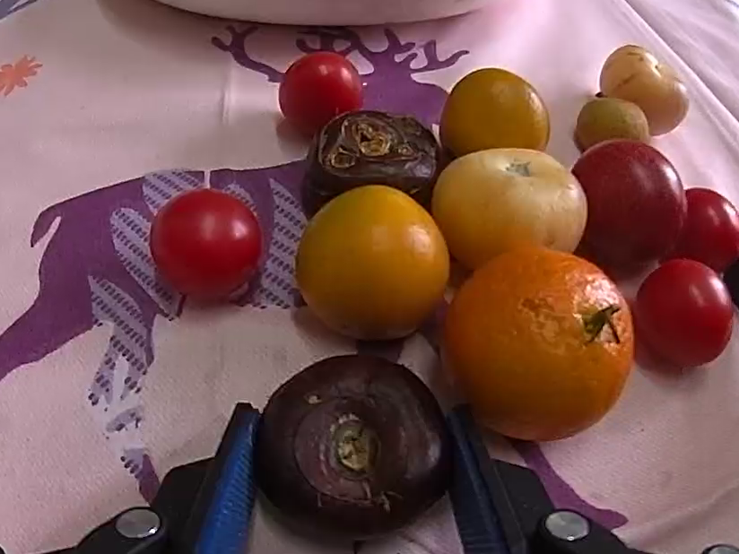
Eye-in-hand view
Sliding the orange seen at (540, 328) toward the dark chestnut seen at (351, 454)? Push it left or right, as the camera sees it? left
After a horizontal flip of the picture, which one should I tell a viewer is the leftmost, the dark chestnut seen at (351, 454) or the orange seen at (540, 328)? the orange
Scanning the photo from top to bottom, do you reach the dark chestnut seen at (351, 454) before the orange seen at (540, 328)? no
